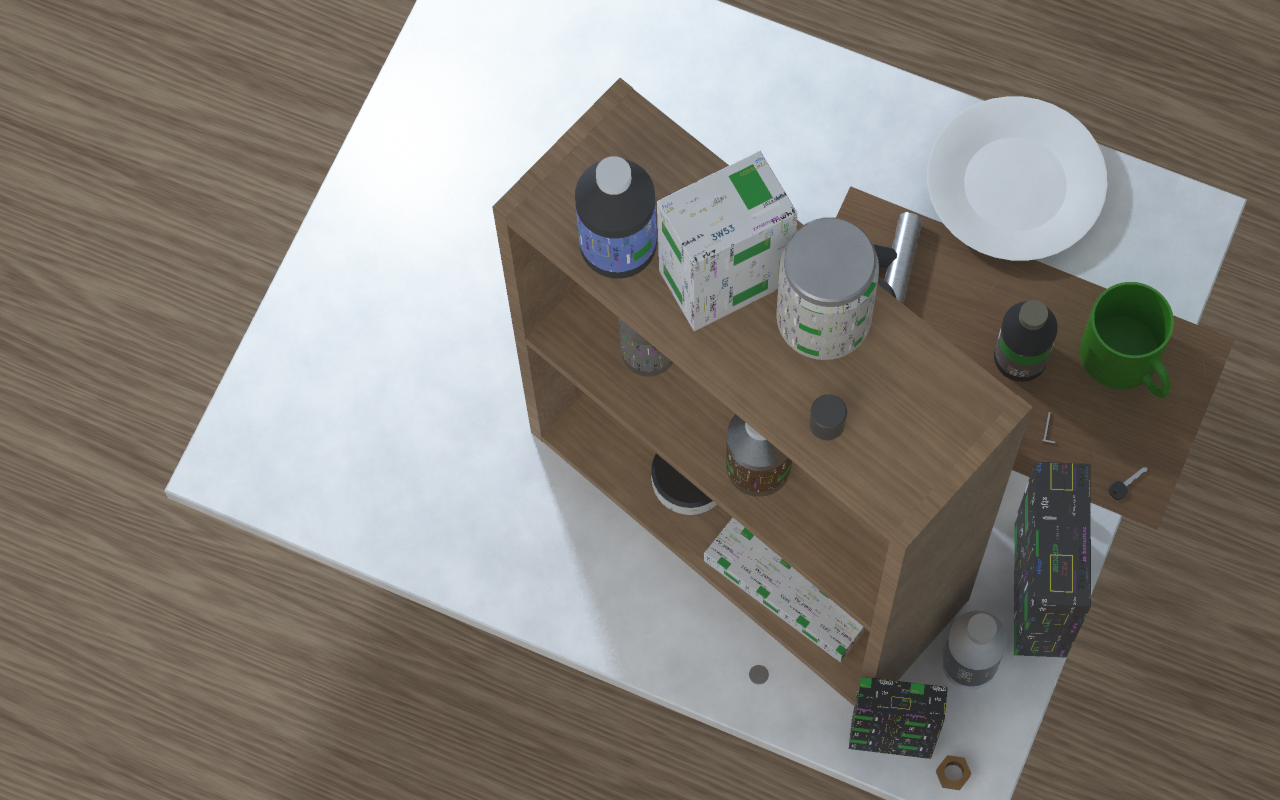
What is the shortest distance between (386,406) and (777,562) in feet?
1.573

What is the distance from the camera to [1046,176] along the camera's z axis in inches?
126.60

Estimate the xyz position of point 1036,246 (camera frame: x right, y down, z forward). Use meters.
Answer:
(0.449, -0.174, 3.175)

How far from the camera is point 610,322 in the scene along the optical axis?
2827mm

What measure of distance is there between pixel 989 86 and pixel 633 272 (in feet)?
5.361

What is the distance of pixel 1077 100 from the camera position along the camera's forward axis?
401.7 centimetres

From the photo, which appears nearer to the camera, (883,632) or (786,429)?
(786,429)

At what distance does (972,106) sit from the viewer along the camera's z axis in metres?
3.229

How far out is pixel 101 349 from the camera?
12.850ft

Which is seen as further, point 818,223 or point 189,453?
point 189,453

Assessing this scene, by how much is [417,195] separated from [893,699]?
84.2cm

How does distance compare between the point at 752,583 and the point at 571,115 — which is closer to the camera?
the point at 752,583

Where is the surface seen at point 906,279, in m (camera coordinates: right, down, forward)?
(0.300, -0.136, 3.158)

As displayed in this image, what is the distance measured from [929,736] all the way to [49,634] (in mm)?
1405

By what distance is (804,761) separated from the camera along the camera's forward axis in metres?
3.004

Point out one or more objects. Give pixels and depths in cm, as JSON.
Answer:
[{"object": "bottle", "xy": [974, 650], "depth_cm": 291.0}]

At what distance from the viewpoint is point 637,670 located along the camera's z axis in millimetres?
3031

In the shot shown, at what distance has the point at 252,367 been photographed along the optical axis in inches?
124.42
